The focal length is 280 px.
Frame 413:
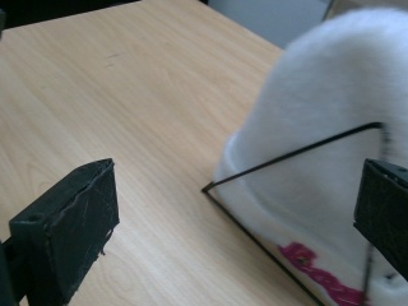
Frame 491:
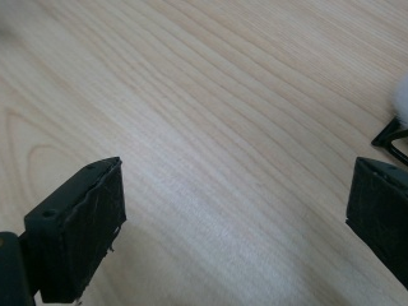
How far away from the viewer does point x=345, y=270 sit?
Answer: It's roughly 106 millimeters from the lens.
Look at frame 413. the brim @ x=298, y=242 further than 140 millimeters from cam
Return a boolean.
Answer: true
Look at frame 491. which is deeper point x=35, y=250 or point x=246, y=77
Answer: That's point x=246, y=77.
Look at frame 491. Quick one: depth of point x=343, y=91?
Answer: 151 millimeters, roughly.
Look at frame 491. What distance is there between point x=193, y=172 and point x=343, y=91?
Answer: Straight line: 96 millimeters.
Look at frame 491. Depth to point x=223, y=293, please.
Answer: Close to 103 millimeters.
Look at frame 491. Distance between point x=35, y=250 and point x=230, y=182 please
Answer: It's about 81 millimeters.
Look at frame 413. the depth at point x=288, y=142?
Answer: About 184 millimeters.
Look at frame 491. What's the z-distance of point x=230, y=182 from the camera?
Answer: Estimated at 126 millimeters.
